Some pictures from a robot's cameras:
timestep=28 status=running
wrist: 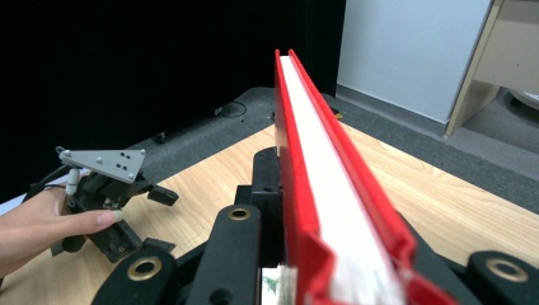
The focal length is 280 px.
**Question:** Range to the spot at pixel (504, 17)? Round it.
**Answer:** approx. 4 feet

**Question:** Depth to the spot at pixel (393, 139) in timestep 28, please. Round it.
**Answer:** approx. 5 feet

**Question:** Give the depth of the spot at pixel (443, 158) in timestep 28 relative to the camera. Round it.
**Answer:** approx. 4 feet

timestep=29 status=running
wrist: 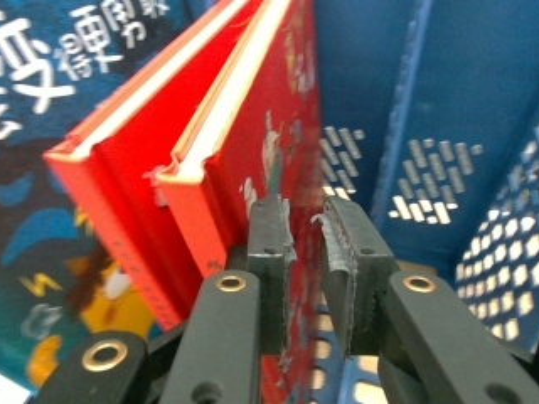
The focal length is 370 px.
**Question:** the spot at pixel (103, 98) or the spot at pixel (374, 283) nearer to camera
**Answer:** the spot at pixel (374, 283)

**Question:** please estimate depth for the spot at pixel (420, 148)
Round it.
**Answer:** approx. 1 foot

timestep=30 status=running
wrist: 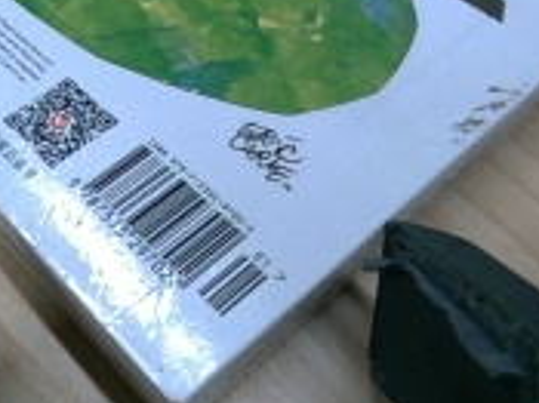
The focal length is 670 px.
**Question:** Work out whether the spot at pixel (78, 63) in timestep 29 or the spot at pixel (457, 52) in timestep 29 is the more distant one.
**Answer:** the spot at pixel (457, 52) in timestep 29

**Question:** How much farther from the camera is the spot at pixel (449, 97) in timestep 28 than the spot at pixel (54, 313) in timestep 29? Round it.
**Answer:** 4 feet

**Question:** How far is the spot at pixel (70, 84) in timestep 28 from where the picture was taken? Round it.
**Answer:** approx. 4 feet

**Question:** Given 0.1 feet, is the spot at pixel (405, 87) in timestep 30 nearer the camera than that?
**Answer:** no

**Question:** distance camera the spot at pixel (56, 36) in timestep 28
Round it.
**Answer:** approx. 3 feet

